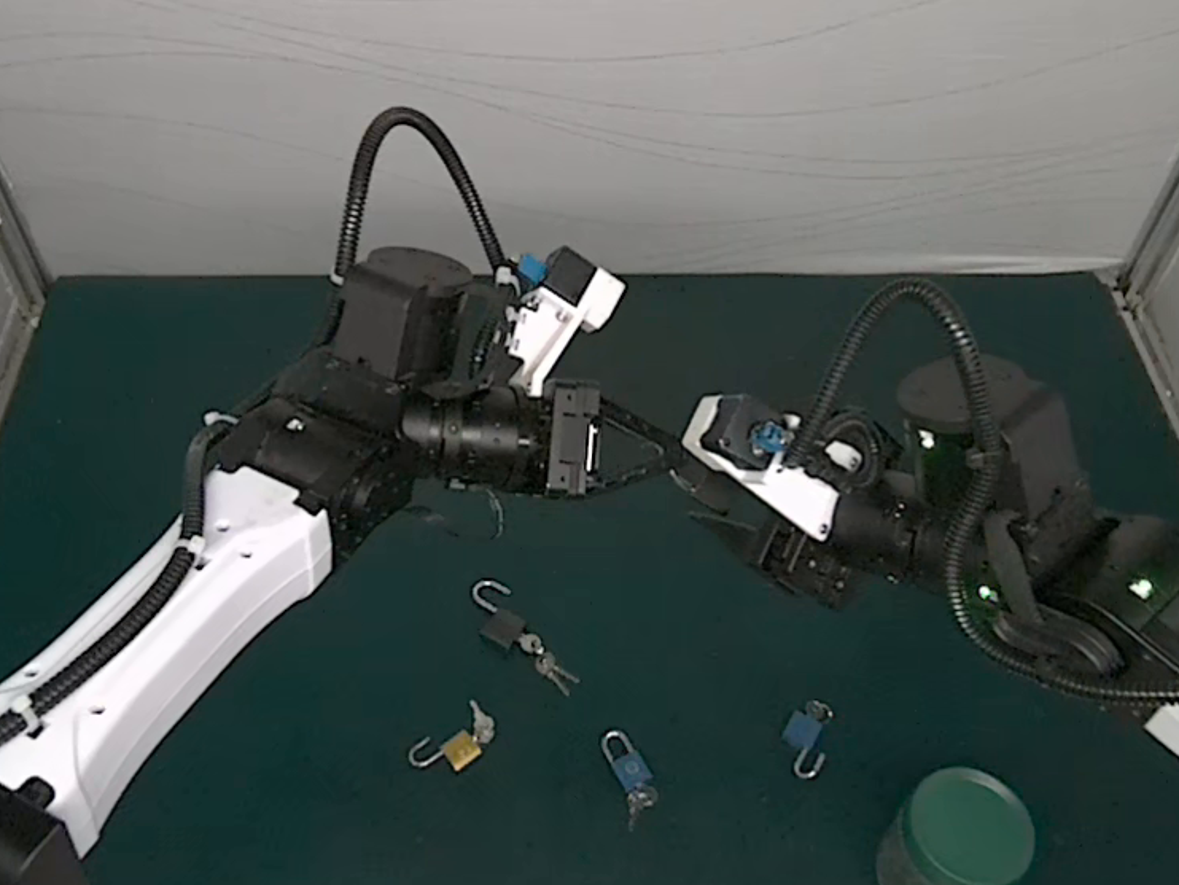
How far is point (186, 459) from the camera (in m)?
0.561
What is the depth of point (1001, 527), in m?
0.521
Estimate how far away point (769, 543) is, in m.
0.634
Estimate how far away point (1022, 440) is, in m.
0.502
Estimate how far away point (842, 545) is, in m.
0.616
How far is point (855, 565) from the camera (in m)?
0.619
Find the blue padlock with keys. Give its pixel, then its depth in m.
(634, 775), 0.894 m
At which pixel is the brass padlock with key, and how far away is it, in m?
(466, 748), 0.906 m
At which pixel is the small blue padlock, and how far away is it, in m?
(804, 728), 0.923 m
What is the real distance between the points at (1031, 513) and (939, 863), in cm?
34.6
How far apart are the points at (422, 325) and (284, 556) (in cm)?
14.8
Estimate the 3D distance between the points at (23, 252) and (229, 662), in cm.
82.7
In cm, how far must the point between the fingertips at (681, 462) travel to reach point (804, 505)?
11.0
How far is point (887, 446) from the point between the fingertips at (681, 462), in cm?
12.4
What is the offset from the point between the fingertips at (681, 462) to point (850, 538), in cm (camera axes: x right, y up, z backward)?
7.7, -3.4, 10.0
